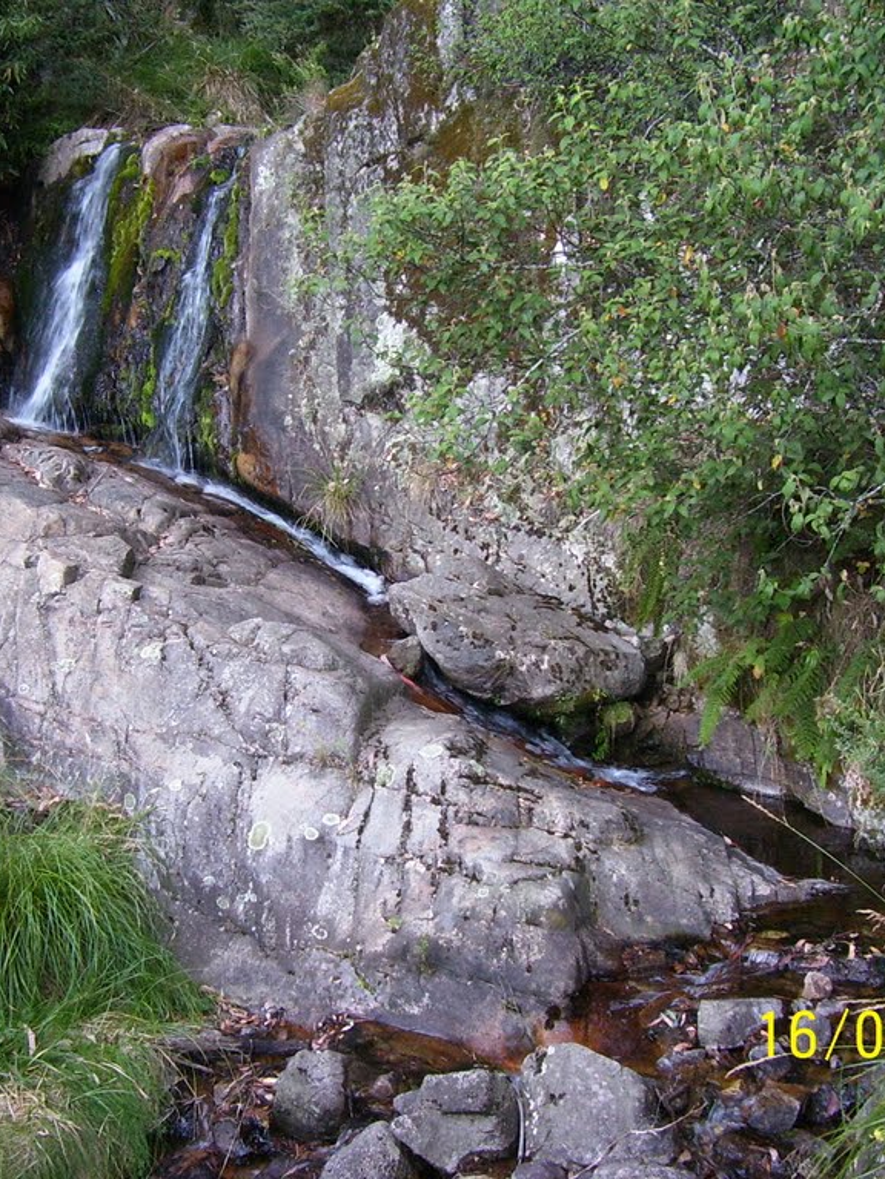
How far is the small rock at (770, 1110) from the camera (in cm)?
464.5
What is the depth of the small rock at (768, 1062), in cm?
494.9
